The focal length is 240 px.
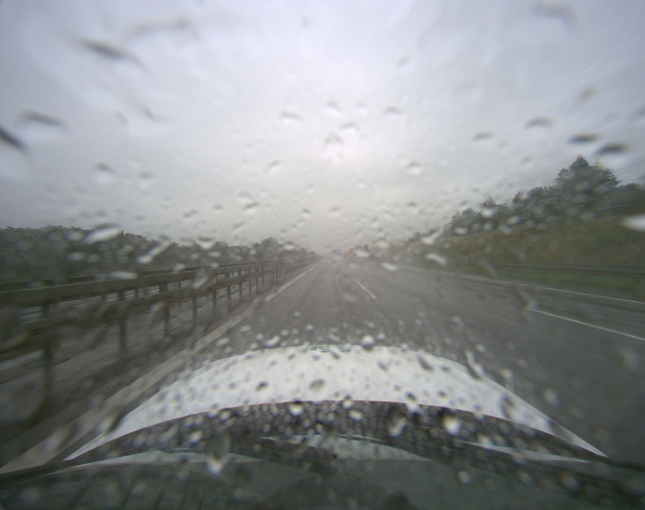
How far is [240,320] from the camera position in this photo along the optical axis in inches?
232

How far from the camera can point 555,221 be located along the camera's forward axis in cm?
2139

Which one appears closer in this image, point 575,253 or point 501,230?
point 575,253

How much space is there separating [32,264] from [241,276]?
2793cm

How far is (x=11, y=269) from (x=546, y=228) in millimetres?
48864

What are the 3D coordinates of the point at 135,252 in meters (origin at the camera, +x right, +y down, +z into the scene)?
(-30.46, -0.13, 38.41)

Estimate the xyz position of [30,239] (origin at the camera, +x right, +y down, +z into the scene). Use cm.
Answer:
(-2980, -142, 2423)

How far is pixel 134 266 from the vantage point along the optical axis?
35.7 m

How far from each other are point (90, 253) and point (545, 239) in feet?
162

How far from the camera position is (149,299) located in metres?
5.31

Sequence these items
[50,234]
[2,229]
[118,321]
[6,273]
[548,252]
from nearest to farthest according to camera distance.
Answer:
[118,321]
[548,252]
[6,273]
[2,229]
[50,234]

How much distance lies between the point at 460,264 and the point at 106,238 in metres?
42.2

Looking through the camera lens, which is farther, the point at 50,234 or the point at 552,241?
the point at 50,234

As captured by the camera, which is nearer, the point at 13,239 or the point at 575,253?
the point at 575,253

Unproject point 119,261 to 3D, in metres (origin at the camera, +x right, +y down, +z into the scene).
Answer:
(-27.27, 1.04, 31.68)

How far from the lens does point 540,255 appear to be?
18.5m

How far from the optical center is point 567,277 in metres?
12.6

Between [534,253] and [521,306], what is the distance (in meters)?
17.3

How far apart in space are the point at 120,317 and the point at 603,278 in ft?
59.3

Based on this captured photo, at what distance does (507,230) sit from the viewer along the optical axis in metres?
27.1

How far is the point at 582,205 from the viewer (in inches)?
782

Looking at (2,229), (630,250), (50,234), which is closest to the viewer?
(630,250)

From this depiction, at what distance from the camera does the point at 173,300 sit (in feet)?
20.0
